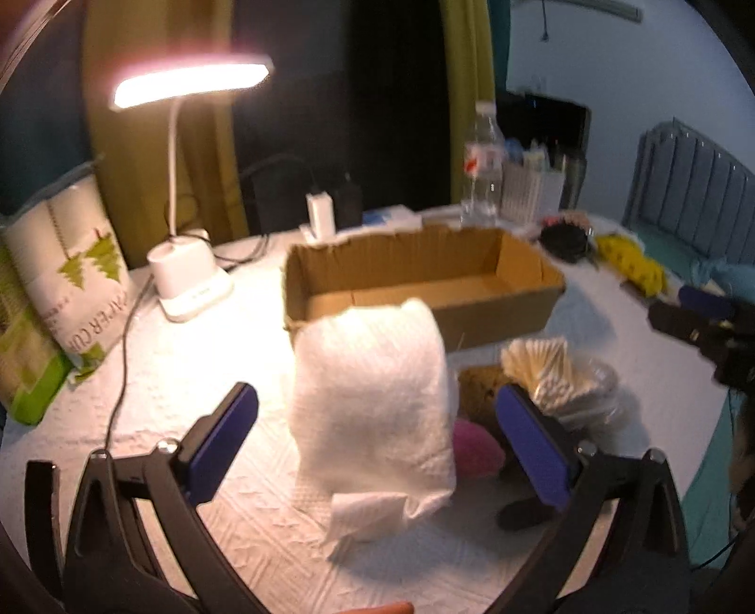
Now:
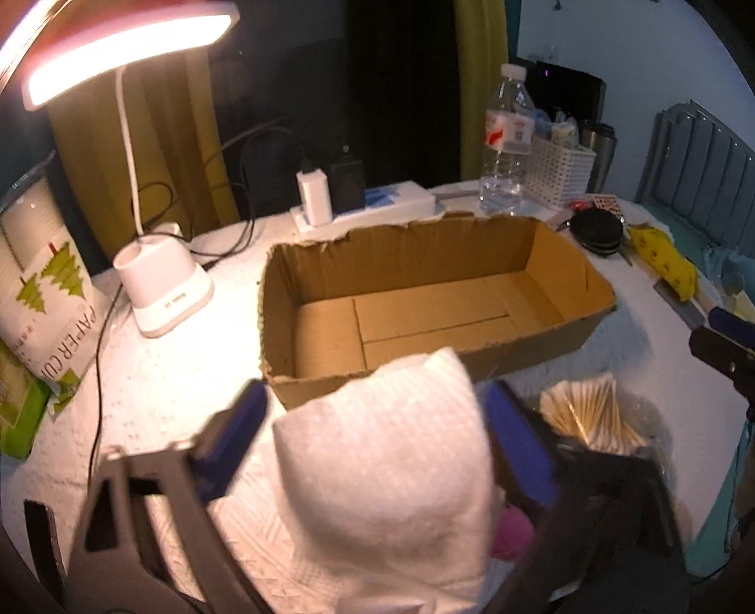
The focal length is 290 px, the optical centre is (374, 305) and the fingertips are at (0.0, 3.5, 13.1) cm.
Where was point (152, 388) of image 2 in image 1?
[176, 361]
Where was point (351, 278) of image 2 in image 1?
[350, 276]
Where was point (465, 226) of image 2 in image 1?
[442, 235]
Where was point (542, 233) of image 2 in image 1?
[507, 239]
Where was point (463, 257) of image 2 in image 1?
[441, 261]
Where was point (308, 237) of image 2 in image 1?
[316, 244]
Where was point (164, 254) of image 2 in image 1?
[194, 253]
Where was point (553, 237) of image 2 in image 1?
[515, 242]
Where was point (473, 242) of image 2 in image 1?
[449, 248]
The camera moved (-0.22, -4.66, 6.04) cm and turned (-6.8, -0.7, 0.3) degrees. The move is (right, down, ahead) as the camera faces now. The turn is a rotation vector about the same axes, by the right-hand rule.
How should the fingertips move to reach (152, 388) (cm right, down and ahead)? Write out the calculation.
Same point in image 1: (176, 361)
Lens distortion: too large to triangulate
Estimated depth ≈ 19.6 cm
Right of the camera ≈ -20.0 cm
Down from the camera ≈ 7.5 cm
Offset = (right, down, depth) - fingertips = (-20.0, 7.5, 19.6) - (0.0, 3.5, 13.1) = (-20.0, 4.0, 6.5) cm
Between the fingers? no
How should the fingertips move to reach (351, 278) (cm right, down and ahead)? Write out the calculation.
Same point in image 1: (350, 276)
Lens distortion: small
Without the rotation = (350, 276) rotated by (6.8, 0.7, -0.3) degrees = (353, 241)
Shift in y = 241 - 278 = -37 px
Pixels from centre = 241 - 305 = -64 px
Depth = (focal length × move down - pixels from centre × move ahead) / shift = (290 × (-4.66) - (-64) × 6.04) / (-37) = (-1351.4 - (-386.56)) / (-37) = -964.84 / (-37) = 26.1 cm
Right of the camera = (x - centre x) × depth / focal length = (351 - 374) × 26.1 / 290 = -2.1 cm
Down from the camera = (y - centre y) × depth / focal length = (278 - 305) × 26.1 / 290 = -2.4 cm
Offset = (right, down, depth) - fingertips = (-2.1, -2.4, 26.1) - (0.0, 3.5, 13.1) = (-2.1, -5.9, 13.0) cm
Between the fingers? no
